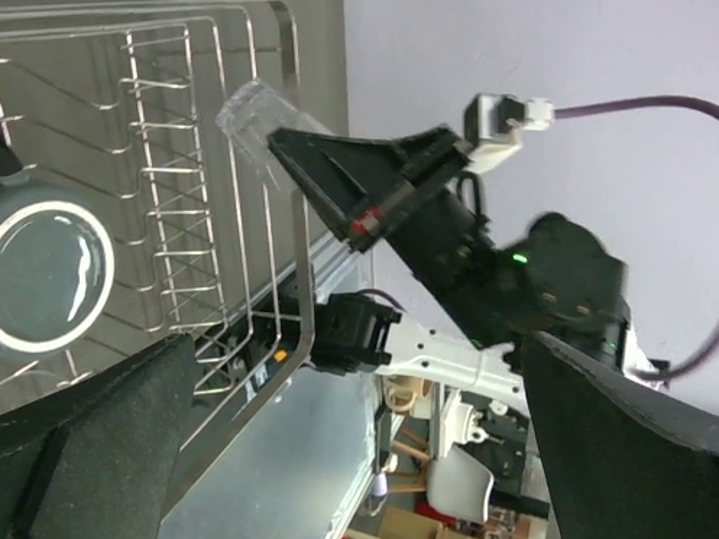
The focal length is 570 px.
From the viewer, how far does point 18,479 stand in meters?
0.073

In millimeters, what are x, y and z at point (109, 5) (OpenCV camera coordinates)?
(-176, -186, 393)

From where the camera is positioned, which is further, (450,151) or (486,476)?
(486,476)

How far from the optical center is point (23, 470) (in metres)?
0.074

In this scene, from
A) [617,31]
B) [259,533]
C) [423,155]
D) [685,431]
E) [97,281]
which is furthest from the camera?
[259,533]

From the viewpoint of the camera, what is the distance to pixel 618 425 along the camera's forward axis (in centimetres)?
9.3

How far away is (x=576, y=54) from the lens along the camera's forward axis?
0.701 m

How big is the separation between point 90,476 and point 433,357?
1.728 feet

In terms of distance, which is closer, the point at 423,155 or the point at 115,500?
the point at 115,500

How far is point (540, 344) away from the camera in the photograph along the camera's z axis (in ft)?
0.446

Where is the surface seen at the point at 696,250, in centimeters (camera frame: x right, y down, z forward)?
(44.4, -2.5, 74.4)

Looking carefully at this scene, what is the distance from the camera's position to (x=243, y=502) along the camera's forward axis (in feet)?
2.252

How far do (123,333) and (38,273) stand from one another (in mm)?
220

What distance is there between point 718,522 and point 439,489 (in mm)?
3773

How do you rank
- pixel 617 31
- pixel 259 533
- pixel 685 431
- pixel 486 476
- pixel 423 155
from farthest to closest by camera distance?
pixel 486 476, pixel 259 533, pixel 617 31, pixel 423 155, pixel 685 431

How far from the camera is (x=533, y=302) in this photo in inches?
12.50

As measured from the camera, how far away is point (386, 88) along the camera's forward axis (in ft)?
2.680

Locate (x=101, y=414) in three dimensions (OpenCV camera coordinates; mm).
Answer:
(-44, 25, 96)

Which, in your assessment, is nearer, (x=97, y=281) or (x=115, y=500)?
(x=115, y=500)

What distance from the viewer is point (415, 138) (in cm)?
38.2

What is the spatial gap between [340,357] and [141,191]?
26.4cm

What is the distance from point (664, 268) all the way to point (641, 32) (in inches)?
12.20

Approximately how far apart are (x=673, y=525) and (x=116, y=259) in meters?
0.432
